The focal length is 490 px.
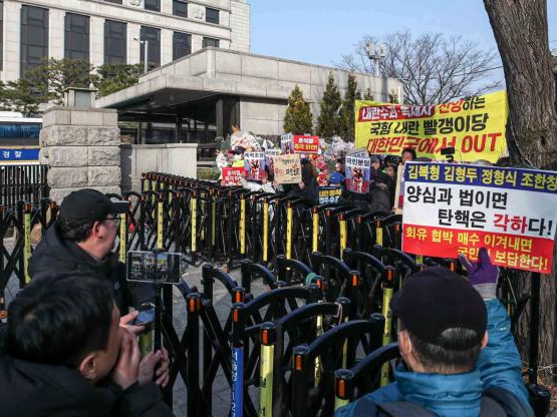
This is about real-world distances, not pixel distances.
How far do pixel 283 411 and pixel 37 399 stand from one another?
5.46ft

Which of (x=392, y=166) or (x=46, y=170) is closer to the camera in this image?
(x=392, y=166)

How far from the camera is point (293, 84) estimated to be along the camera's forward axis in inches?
895

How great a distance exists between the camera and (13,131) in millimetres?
20415

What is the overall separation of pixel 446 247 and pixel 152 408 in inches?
111

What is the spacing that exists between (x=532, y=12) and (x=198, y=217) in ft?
20.0

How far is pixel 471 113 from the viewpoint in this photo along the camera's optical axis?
5446 millimetres

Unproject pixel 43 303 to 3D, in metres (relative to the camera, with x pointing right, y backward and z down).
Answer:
(-0.67, -1.40, 0.27)

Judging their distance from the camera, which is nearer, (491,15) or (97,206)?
(97,206)

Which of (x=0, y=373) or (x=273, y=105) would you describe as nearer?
(x=0, y=373)

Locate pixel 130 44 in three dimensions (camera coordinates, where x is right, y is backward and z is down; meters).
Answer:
(-16.76, -55.72, -18.64)

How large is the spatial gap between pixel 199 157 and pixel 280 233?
45.0 ft

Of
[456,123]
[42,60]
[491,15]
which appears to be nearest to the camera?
[491,15]

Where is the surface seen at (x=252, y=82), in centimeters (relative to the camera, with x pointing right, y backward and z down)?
(-108, -2029, -520)

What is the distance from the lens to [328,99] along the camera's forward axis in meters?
22.6

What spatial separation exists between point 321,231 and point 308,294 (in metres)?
4.08

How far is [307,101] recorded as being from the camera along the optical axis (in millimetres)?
21779

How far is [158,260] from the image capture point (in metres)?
2.47

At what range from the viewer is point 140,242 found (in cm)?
884

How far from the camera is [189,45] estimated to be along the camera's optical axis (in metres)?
61.7

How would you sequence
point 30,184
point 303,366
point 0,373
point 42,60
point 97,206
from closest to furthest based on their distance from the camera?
point 0,373 < point 303,366 < point 97,206 < point 30,184 < point 42,60

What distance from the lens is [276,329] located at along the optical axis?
248 centimetres

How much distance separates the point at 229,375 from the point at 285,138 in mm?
9504
